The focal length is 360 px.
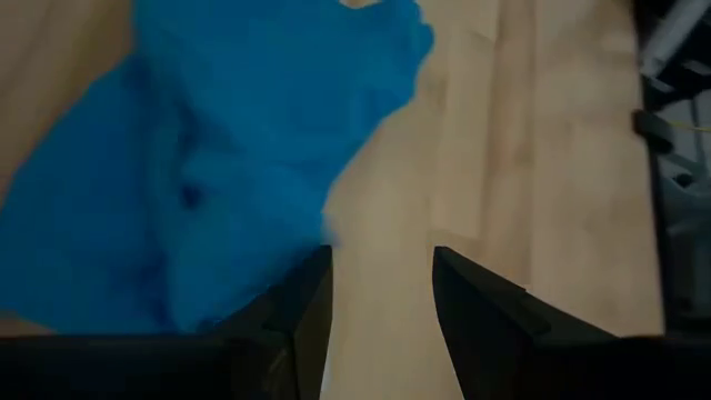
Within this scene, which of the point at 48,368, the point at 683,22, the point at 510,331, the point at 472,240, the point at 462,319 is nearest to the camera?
the point at 48,368

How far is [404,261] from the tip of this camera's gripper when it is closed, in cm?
13.2

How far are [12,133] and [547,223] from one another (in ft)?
1.153

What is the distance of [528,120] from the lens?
317mm

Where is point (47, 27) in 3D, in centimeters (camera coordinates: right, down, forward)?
(-17.2, -9.7, 19.7)

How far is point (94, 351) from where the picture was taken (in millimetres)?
35

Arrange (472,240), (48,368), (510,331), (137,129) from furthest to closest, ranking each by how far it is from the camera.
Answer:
(472,240), (137,129), (510,331), (48,368)

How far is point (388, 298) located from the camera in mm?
228

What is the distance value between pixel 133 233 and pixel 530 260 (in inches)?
10.48

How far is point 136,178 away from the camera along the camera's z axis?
0.186m

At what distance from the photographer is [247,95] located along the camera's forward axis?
202 mm

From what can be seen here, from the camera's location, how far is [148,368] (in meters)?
0.035

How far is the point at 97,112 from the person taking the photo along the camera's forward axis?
0.618 ft

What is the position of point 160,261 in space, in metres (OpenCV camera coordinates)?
(-0.099, 0.029, 0.179)

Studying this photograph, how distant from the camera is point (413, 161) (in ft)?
0.859

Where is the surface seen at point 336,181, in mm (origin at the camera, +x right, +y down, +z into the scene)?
(-15, -14, 236)

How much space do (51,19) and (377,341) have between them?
0.262 m

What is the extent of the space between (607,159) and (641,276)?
111 mm

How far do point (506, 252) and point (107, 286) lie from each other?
25.2 cm

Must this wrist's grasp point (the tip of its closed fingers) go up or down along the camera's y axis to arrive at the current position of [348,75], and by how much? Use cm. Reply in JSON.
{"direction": "up", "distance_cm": 9.4}

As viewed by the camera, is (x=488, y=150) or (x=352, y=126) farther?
(x=488, y=150)

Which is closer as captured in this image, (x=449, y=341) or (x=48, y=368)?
(x=48, y=368)

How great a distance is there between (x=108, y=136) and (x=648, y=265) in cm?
43.0

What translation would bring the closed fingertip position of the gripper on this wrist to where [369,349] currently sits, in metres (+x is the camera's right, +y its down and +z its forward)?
(-0.004, 0.068, 0.106)

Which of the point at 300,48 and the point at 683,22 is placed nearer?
the point at 300,48

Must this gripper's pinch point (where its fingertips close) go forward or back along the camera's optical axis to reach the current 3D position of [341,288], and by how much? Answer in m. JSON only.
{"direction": "forward", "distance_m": 0.109}

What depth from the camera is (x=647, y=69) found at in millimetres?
406
